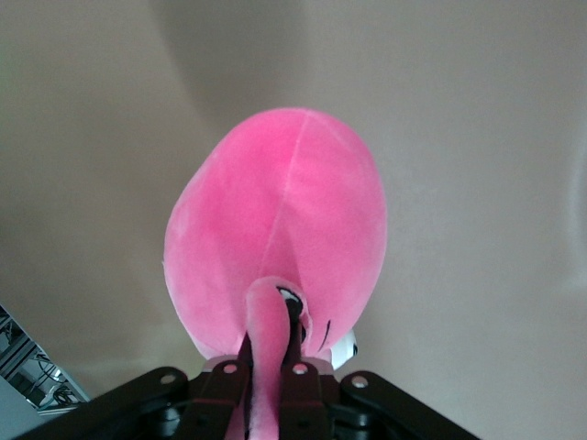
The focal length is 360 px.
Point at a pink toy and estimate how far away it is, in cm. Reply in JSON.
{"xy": [280, 217], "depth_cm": 18.5}
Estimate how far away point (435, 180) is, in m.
0.517
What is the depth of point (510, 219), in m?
0.539
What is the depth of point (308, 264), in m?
0.184
